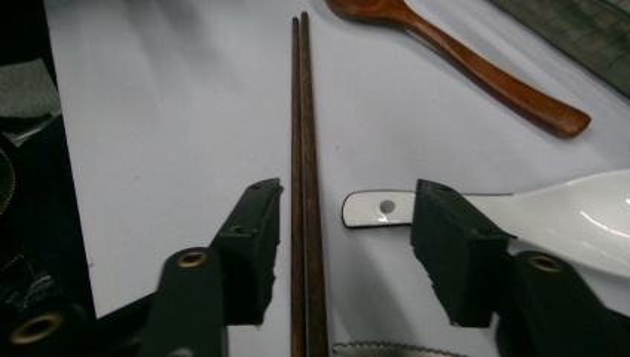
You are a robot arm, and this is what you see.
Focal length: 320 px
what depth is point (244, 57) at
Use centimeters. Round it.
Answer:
It's roughly 20 centimeters from the lens.
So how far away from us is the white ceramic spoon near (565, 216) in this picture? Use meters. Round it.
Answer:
0.12 meters or so.
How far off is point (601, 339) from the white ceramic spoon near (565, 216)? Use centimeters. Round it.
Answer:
Just about 9 centimeters.
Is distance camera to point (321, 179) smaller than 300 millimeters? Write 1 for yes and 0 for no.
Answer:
1
